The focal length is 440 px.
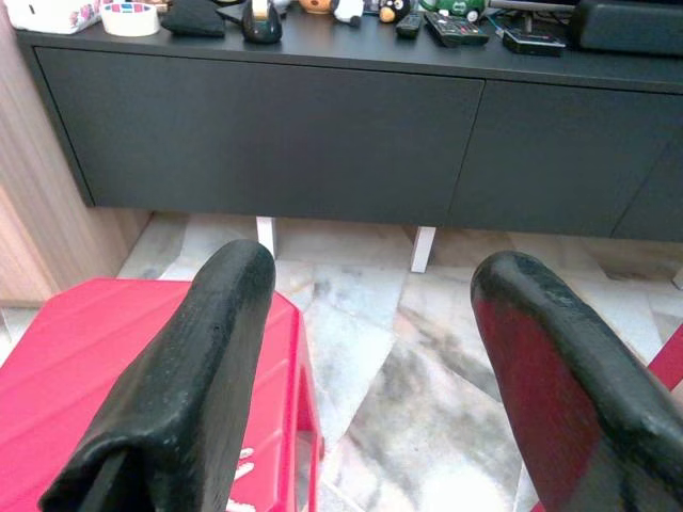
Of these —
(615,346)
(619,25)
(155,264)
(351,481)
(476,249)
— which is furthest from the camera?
(476,249)

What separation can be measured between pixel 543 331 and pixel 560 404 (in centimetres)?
1.2

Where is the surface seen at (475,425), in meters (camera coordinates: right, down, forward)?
(0.254, 0.334, 0.844)

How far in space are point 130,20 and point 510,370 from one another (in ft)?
2.828

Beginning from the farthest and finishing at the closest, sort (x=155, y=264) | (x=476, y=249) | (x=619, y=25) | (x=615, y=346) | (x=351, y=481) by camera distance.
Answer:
(x=476, y=249)
(x=155, y=264)
(x=619, y=25)
(x=351, y=481)
(x=615, y=346)

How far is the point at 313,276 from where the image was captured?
112.6 centimetres

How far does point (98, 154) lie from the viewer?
0.843 metres

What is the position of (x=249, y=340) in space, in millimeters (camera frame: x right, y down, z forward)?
(-18, 17, 83)

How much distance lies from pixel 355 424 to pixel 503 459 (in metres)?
0.279

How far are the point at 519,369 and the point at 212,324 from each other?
0.057 metres

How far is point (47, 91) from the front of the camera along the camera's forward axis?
0.761 m

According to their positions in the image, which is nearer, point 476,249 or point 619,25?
point 619,25

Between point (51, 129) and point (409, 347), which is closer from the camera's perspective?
point (51, 129)

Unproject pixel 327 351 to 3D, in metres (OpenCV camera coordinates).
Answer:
(-0.040, 0.215, 0.959)

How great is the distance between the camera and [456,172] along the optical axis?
0.863 metres

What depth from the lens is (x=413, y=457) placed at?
2.600ft

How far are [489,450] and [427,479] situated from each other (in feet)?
0.443

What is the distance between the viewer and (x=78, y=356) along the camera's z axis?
39.6 cm

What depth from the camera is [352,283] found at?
1.118m

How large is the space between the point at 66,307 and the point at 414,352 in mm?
706

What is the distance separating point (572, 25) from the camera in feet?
2.866

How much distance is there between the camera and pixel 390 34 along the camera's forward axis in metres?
0.849

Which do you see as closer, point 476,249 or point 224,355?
point 224,355
